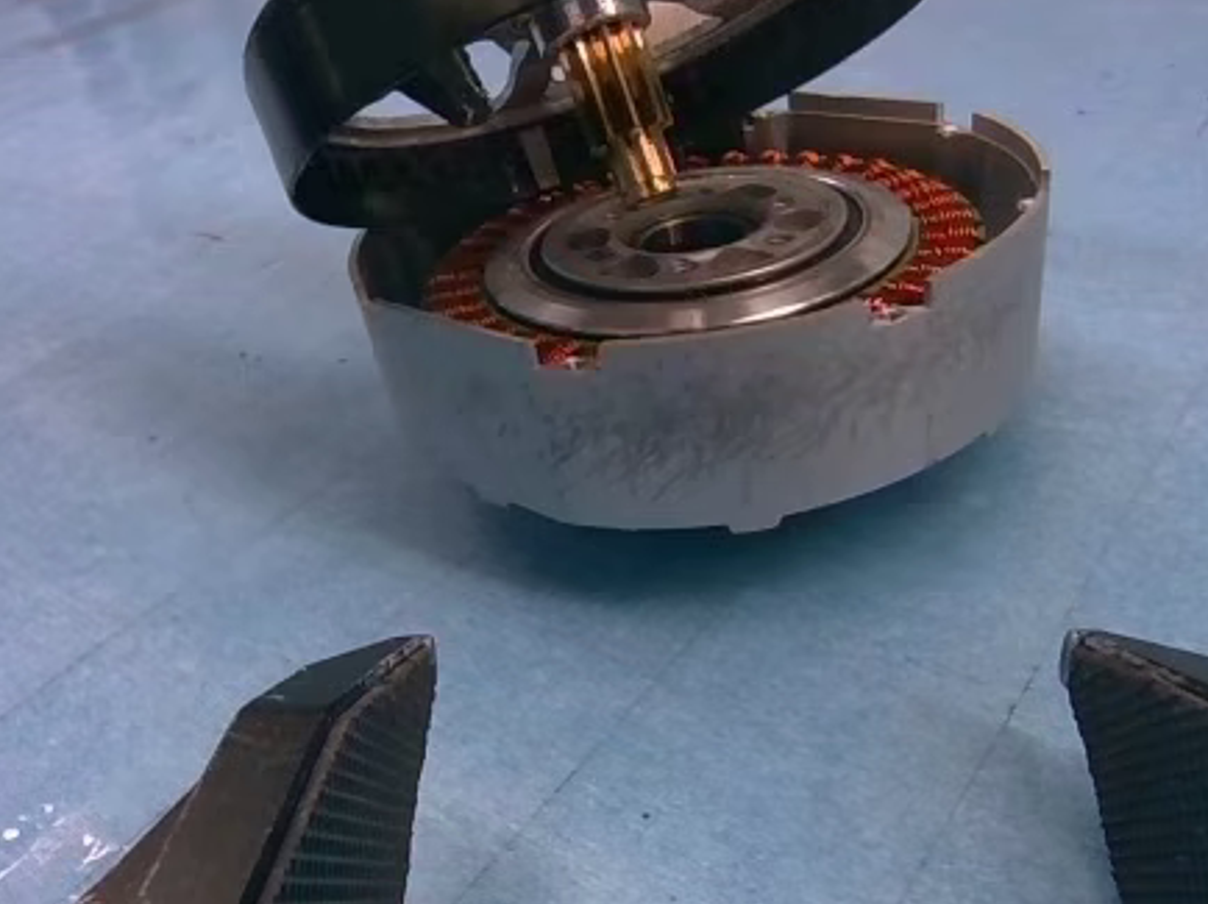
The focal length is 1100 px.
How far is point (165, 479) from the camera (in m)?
0.183
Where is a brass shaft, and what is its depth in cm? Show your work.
Position in the image: (613, 73)
Edge pixels: (598, 29), (653, 196)
Span in the image = sqrt((653 - 598)^2 + (196 - 29)^2) = 176 px
Actual span: about 2.4 cm
Depth = focal length * actual span / span in the image = 1100 * 2.4 / 176 = 15.0 cm
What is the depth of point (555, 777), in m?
0.122
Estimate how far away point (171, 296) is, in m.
0.243
